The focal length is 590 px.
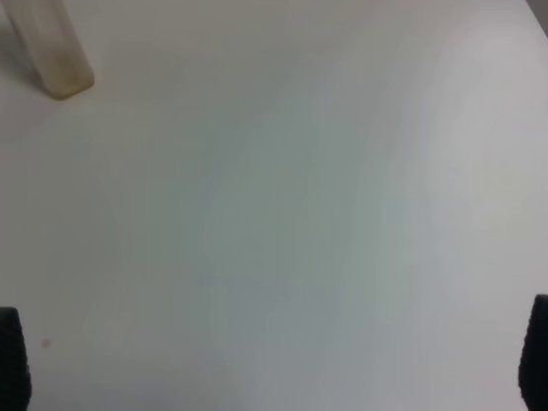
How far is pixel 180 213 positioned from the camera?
42.3cm

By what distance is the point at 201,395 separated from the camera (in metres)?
0.34

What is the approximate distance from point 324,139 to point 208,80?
123 millimetres

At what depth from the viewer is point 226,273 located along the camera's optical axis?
15.33 inches

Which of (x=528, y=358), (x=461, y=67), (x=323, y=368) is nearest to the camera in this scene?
(x=528, y=358)

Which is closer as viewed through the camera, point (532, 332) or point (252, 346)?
point (532, 332)

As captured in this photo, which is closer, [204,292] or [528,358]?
[528,358]

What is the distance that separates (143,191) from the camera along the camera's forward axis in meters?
0.44

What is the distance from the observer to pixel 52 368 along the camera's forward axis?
34.9cm

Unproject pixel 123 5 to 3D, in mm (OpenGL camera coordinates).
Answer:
(-150, 199, -590)

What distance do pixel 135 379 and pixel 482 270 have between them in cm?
22.6

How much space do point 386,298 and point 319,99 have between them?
0.622 ft

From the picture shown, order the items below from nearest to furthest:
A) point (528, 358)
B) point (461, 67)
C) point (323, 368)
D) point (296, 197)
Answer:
point (528, 358)
point (323, 368)
point (296, 197)
point (461, 67)

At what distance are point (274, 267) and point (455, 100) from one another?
0.690 ft

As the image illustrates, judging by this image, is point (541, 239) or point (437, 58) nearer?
point (541, 239)

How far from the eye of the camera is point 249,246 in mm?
402

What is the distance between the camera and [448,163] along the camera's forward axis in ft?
1.44

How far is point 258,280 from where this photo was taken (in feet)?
1.26

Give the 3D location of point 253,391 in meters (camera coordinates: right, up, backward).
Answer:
(-0.012, -0.107, -0.339)

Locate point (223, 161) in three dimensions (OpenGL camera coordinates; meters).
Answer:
(-0.039, 0.034, -0.452)

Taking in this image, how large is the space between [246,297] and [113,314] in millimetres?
85

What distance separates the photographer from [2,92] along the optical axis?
1.693ft

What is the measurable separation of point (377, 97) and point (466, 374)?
0.24 metres
